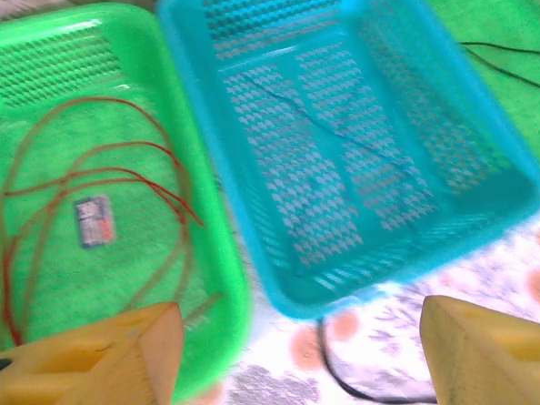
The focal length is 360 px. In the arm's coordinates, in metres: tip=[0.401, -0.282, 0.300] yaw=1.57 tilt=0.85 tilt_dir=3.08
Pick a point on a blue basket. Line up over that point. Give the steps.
Blue basket: pixel (382, 23)
Going straight down, the gripper lands at: (280, 330)
Error right in the picture: about 0.119 m
Error up in the picture: about 0.338 m
Picture right, in the arm's axes = (cos(yaw), sin(yaw)) = (cos(1.57), sin(1.57)) = (0.001, 1.000)
Picture up, in the arm's axes = (-sin(yaw), cos(yaw)) = (-1.000, 0.001)
Move = error right * picture right + error up * picture up = 0.119 * (0.001, 1.000) + 0.338 * (-1.000, 0.001) = (-0.338, 0.119) m
Goal = tip + move = (0.401, -0.282) + (-0.338, 0.119) = (0.063, -0.163) m
Length of the move = sqrt((-0.338)^2 + 0.119^2) = 0.358 m
Lined up already (within 0.02 m)? 0.358 >= 0.02, so no
